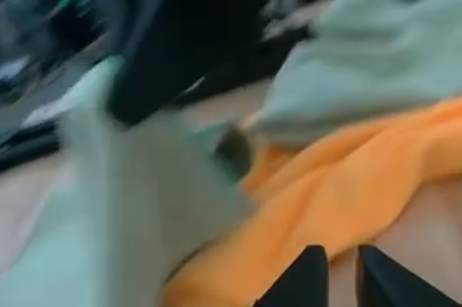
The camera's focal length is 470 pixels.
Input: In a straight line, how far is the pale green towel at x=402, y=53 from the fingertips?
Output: 13.0 inches
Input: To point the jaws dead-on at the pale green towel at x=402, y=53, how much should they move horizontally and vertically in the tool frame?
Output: right by 3.1 inches / up by 1.1 inches
